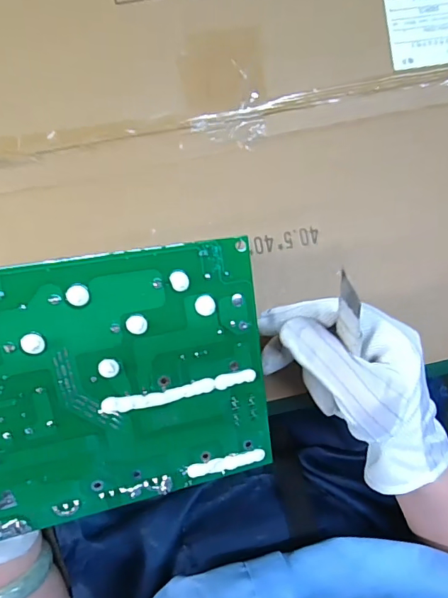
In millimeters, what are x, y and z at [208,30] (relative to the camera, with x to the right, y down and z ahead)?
(-9, -180, 345)

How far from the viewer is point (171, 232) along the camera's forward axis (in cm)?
34.0

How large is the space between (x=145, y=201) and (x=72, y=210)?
49 mm

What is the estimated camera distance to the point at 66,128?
34.1cm

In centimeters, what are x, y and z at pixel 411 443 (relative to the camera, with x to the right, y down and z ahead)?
(11.4, 8.8, 26.4)

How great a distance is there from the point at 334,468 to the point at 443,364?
14.3cm

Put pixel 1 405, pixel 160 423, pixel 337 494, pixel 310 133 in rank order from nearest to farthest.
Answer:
1. pixel 1 405
2. pixel 160 423
3. pixel 310 133
4. pixel 337 494

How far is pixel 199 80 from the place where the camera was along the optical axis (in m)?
0.344

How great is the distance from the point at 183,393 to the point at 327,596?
18.2 cm

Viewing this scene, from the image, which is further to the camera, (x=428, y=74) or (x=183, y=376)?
(x=428, y=74)

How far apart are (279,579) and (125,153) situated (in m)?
0.314

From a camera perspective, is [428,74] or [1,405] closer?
[1,405]

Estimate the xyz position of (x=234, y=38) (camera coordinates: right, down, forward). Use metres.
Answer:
(0.009, -0.176, 0.345)

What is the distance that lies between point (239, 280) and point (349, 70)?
19.5 centimetres

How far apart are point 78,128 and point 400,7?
241 mm

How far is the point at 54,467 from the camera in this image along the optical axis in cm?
24.2

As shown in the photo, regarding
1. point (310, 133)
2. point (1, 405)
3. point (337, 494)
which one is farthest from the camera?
point (337, 494)

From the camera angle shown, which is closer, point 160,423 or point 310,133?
point 160,423

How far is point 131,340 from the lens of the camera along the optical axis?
0.242 meters

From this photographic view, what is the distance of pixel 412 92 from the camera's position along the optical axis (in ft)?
1.134

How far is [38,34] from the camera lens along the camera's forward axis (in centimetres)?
34.3

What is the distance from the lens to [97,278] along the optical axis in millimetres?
234

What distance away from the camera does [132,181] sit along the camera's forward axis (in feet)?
1.112
